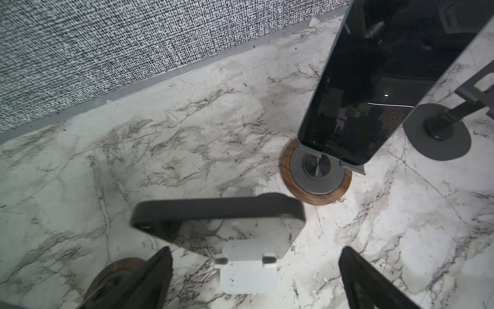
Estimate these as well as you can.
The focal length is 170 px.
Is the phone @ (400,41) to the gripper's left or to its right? right
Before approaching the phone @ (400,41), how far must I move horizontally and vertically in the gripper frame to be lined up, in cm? right: 9.3 cm, then up: 10.1 cm
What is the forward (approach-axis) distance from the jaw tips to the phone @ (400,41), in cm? 6.5 cm
